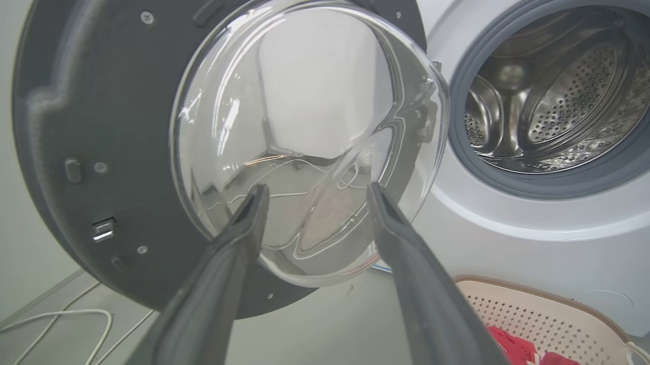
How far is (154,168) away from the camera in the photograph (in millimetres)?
216

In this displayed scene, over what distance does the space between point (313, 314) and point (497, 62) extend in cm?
84.0

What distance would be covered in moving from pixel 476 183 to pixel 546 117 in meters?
0.43

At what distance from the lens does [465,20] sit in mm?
382

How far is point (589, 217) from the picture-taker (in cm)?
42.8

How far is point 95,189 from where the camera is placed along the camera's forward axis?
19.5 cm

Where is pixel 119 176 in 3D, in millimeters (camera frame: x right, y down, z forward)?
(-168, 0, 203)

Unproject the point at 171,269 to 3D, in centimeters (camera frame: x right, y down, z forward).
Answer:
(-15.0, 9.4, 24.7)

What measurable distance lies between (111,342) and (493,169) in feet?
3.20

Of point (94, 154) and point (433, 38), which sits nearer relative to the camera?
point (94, 154)

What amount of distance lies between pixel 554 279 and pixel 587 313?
80 millimetres

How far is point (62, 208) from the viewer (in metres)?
0.19

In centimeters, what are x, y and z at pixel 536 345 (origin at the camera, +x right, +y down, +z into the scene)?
(44.5, 35.3, 49.1)

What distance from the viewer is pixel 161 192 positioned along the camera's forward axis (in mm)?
224

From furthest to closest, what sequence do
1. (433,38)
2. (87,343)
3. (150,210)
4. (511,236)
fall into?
(87,343) → (511,236) → (433,38) → (150,210)

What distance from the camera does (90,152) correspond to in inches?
7.40

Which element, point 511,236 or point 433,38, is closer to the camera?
point 433,38

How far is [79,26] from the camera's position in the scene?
0.542 feet

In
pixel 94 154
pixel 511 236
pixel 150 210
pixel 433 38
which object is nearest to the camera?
pixel 94 154

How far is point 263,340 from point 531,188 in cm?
65.2

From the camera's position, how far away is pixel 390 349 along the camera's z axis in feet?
1.76

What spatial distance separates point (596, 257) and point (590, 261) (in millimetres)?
14

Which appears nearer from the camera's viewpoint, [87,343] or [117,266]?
[117,266]
